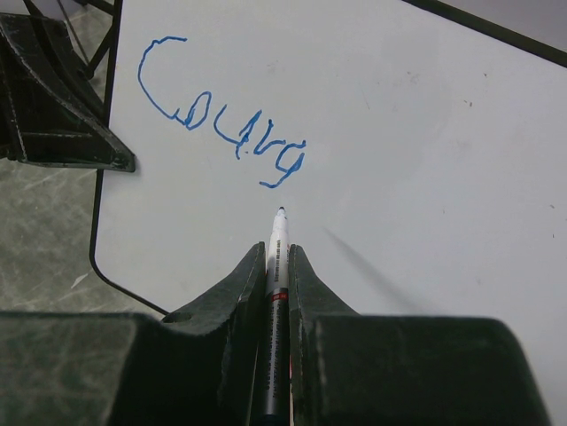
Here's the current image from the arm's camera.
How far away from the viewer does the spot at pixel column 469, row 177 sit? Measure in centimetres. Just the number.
20.9

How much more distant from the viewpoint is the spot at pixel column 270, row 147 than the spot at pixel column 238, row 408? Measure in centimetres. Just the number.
15.3

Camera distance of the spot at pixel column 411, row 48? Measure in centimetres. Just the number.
18.8

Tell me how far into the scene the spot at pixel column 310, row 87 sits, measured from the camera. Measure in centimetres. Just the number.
21.1

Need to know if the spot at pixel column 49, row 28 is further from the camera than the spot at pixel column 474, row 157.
Yes.

